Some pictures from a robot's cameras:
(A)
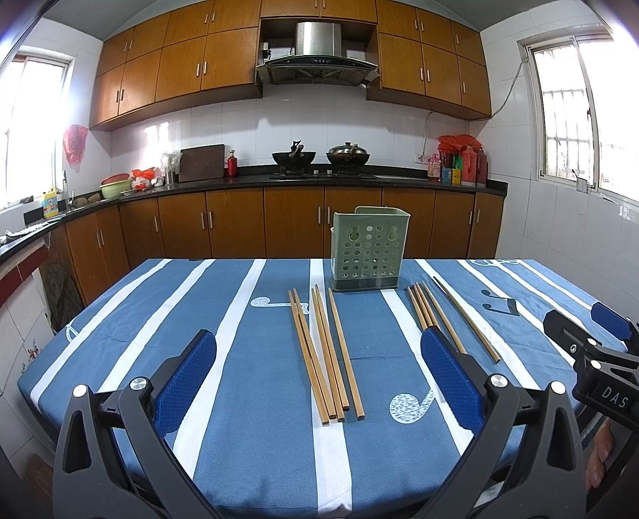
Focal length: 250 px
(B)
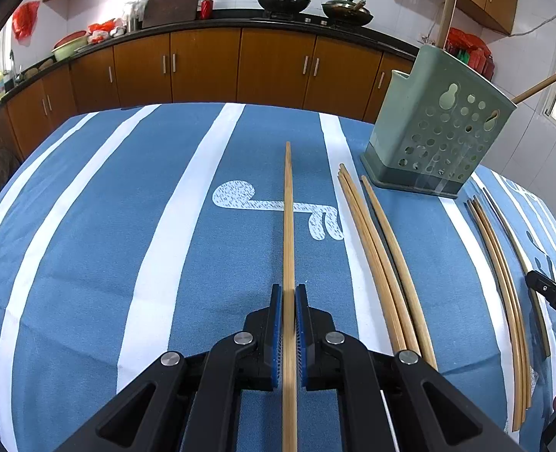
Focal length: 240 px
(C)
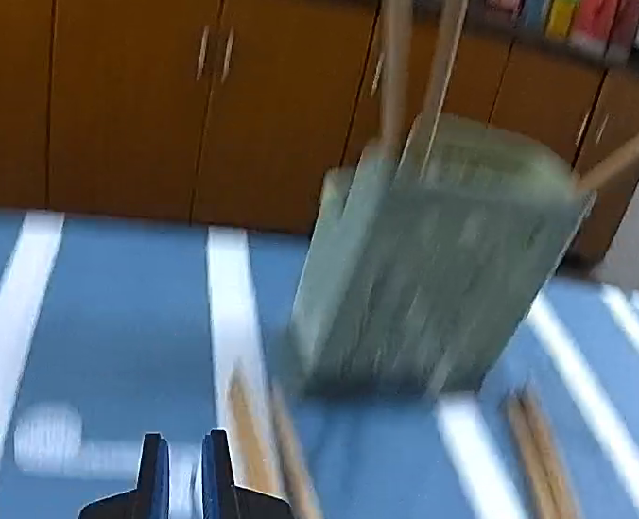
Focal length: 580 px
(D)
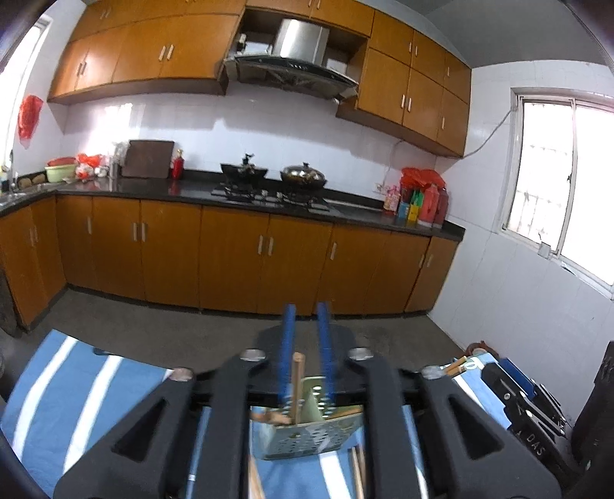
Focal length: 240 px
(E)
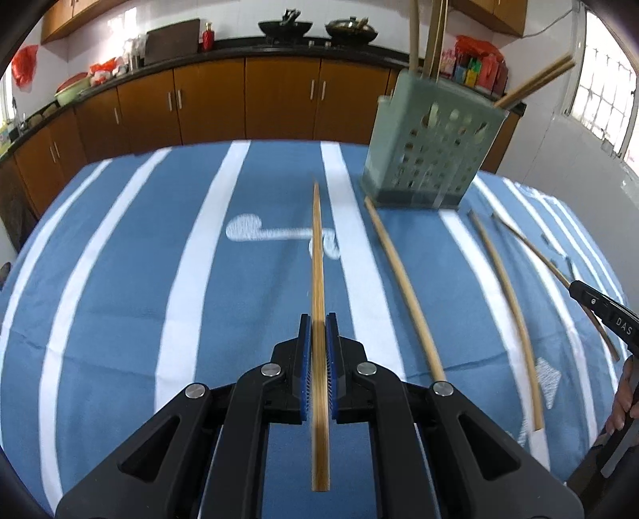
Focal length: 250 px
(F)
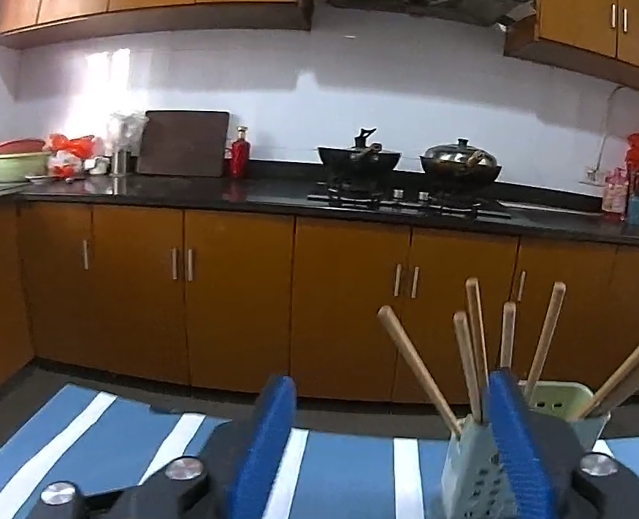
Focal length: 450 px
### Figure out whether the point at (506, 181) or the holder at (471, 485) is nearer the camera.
holder at (471, 485)

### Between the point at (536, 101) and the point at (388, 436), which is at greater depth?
point at (536, 101)

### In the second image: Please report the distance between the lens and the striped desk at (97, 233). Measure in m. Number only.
0.138

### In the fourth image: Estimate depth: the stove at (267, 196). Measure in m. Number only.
1.397

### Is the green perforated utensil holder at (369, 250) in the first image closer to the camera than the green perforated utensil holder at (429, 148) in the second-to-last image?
Nope

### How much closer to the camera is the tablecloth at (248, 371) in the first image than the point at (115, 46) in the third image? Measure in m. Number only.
0.954

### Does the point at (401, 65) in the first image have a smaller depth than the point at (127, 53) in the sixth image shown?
Yep

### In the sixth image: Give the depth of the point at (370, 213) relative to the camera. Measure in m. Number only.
1.426

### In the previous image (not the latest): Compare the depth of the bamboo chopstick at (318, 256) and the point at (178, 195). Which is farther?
point at (178, 195)

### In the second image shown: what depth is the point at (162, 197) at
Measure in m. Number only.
0.168

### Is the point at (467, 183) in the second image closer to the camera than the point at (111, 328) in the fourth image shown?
Yep

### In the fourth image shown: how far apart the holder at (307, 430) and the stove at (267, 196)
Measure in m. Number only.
1.320

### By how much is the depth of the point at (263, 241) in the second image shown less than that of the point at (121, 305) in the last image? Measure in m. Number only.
1.402

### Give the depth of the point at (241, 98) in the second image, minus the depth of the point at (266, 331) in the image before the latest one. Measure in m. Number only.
1.020

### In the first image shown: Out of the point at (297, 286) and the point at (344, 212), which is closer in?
point at (297, 286)

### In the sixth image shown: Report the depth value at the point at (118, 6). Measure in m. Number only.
1.484

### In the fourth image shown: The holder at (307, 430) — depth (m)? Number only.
0.208

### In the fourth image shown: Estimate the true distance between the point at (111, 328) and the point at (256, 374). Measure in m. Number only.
1.522

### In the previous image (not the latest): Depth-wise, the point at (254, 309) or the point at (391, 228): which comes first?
point at (254, 309)

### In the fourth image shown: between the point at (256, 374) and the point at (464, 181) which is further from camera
point at (464, 181)

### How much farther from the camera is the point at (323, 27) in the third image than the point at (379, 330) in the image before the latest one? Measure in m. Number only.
1.168

